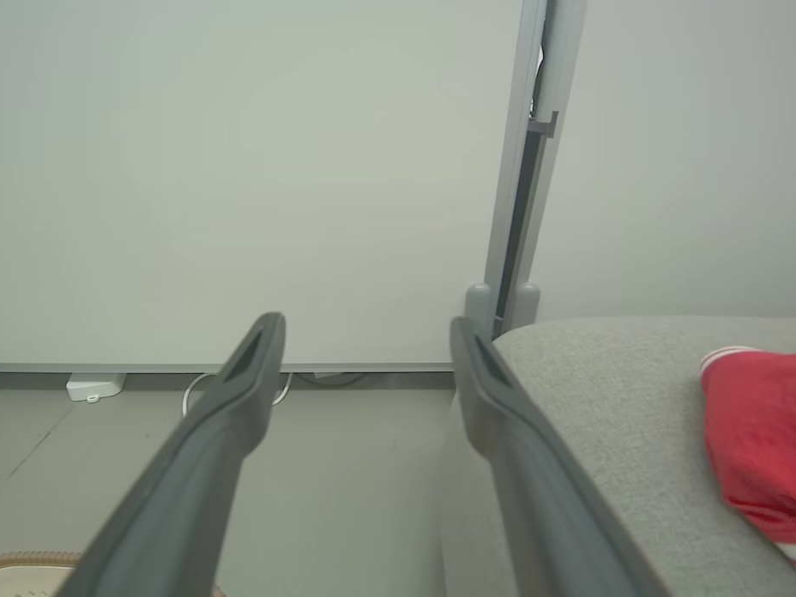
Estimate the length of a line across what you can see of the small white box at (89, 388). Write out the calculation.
True size ≈ 9.9 cm
Opposite edges: (67, 388), (122, 388)
Size in pixels = 122 - 67 = 55 px
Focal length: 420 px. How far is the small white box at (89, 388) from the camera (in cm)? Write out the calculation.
Distance = focal length · true size / size in pixels = 420 · 9.9 / 55 = 75.6 cm
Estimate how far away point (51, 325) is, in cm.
72.3
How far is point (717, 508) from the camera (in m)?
0.206
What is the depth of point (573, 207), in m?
0.624
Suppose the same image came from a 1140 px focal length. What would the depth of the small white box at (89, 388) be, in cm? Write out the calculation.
Distance = focal length · true size / size in pixels = 1140 · 9.9 / 55 = 205.2 cm
